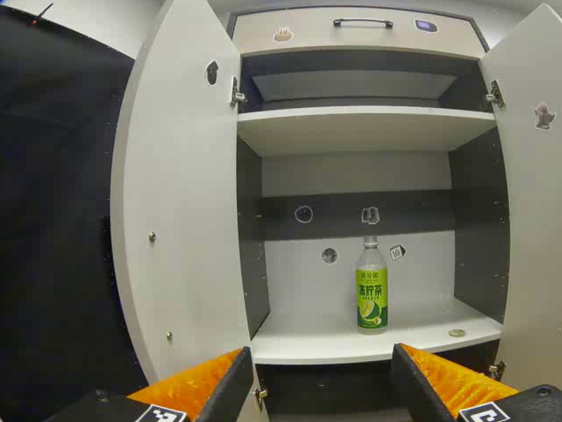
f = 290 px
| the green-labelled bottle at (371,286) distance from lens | 46 cm |
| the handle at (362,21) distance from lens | 40 cm |
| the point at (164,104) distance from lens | 22 cm |
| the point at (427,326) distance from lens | 46 cm |
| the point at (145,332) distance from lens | 18 cm |
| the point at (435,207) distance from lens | 61 cm |
